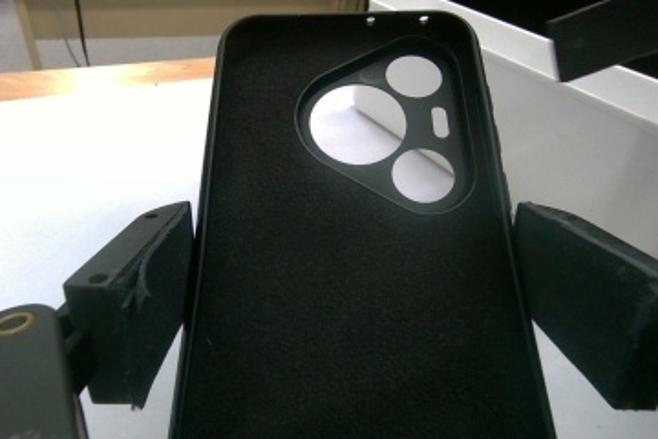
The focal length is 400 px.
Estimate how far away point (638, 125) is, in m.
0.20
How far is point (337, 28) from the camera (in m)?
0.12
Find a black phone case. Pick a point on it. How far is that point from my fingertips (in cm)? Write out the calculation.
Where the fingertips would meet: pixel (346, 226), depth ≈ 11.2 cm
Black phone case: pixel (360, 337), depth ≈ 8.3 cm
Forward = object depth - fingertip depth = 8.3 - 11.2 = -2.9 cm
Right of the fingertips ≈ 0.1 cm
Down from the fingertips ≈ 2.3 cm
Distance = sqrt(forward^2 + right^2 + down^2) = sqrt((-2.9)^2 + 0.1^2 + 2.3^2) = 3.7 cm
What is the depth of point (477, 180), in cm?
9.7
